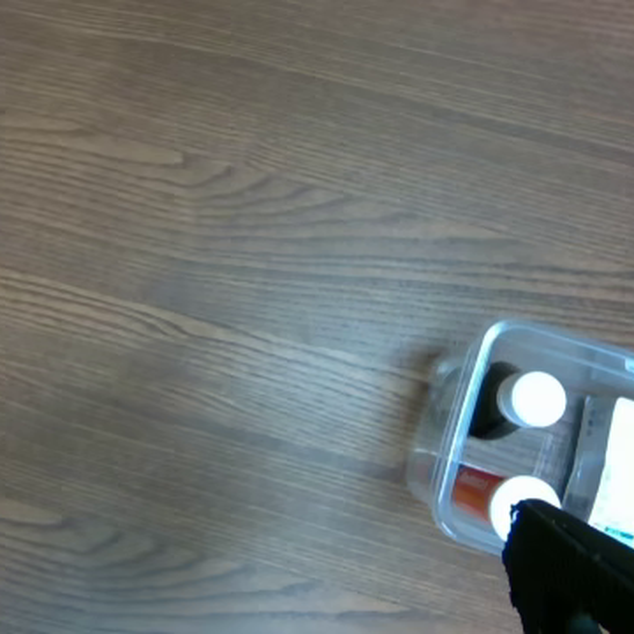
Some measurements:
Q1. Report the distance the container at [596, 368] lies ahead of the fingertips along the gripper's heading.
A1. roughly 24.4 cm

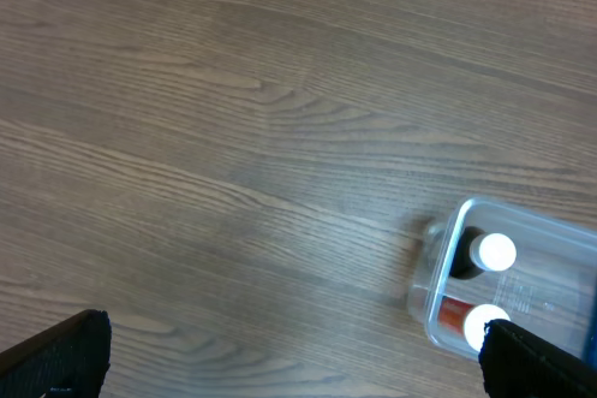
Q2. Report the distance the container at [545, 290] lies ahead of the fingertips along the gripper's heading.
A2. roughly 26.3 cm

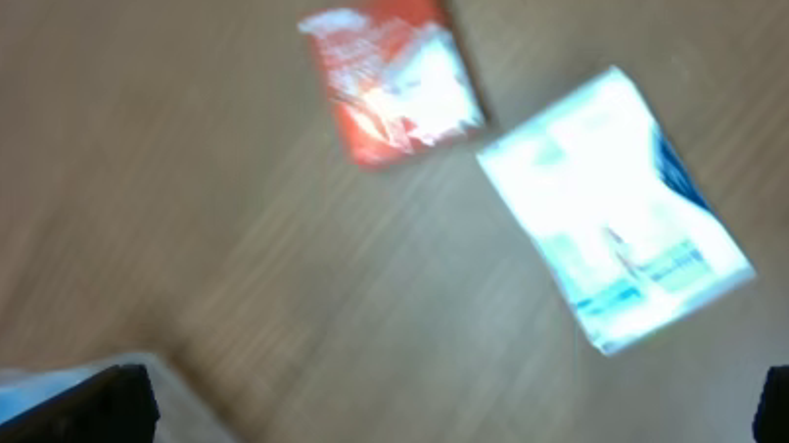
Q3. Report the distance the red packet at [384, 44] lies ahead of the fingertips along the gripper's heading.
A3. roughly 25.8 cm

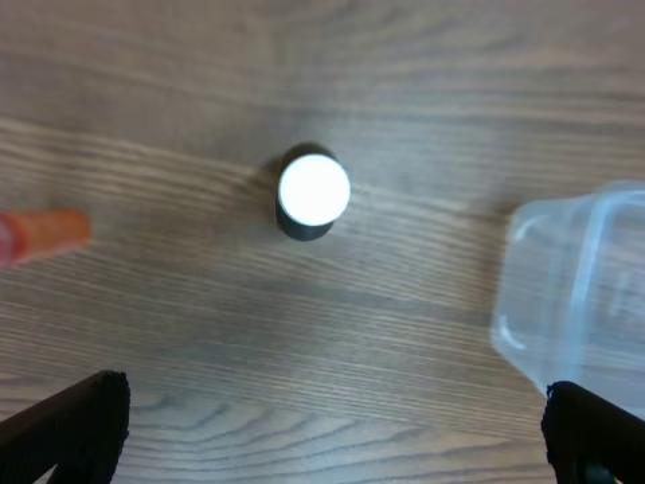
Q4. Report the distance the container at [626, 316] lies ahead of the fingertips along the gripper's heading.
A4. roughly 19.9 cm

